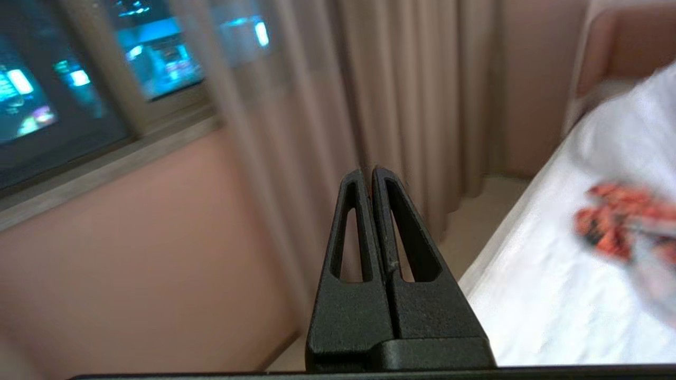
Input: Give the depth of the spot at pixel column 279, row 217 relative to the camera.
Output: 46.1 in from the camera.
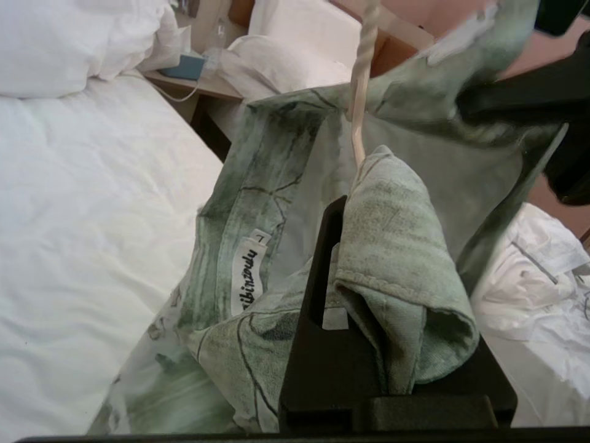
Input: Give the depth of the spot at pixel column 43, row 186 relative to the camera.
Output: 22.9 in from the camera.
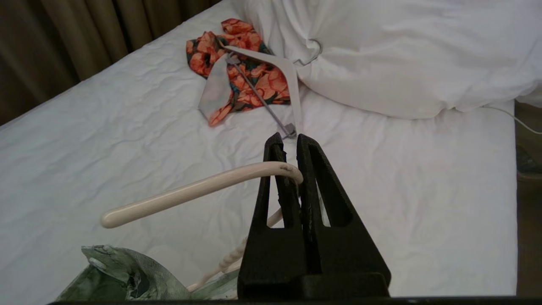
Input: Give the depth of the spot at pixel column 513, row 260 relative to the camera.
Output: 21.6 in from the camera.
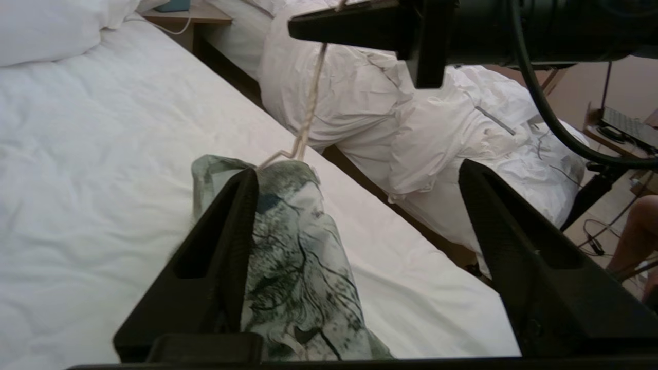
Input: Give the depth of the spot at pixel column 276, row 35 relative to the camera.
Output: 50.4 in from the camera.
